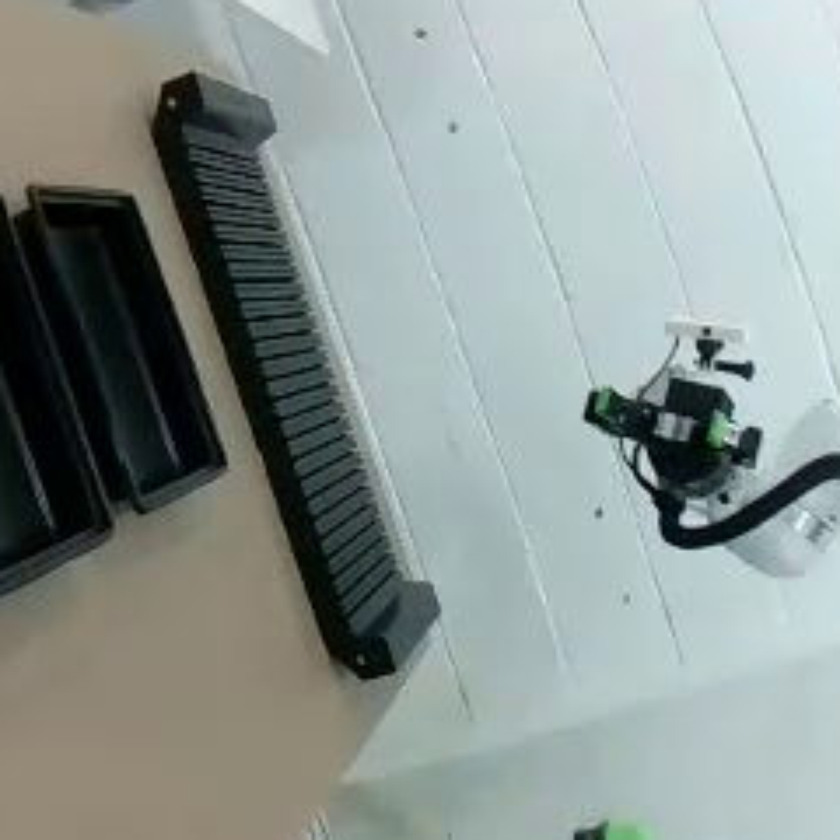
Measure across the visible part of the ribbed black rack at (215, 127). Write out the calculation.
Physical size ≈ 46.8 cm
Opposite edges: (194, 74), (396, 667)
Size in the image = √((396 - 194)² + (667 - 74)²) = 626 px
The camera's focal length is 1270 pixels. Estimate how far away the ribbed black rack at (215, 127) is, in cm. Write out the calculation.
Depth = focal length × physical size / size in the image = 1270 × 46.8 / 626 = 94.9 cm
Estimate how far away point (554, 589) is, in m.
2.093
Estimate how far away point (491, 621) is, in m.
2.138
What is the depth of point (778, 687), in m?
1.991
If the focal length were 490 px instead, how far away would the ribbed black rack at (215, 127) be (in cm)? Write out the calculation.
Depth = focal length × physical size / size in the image = 490 × 46.8 / 626 = 36.6 cm
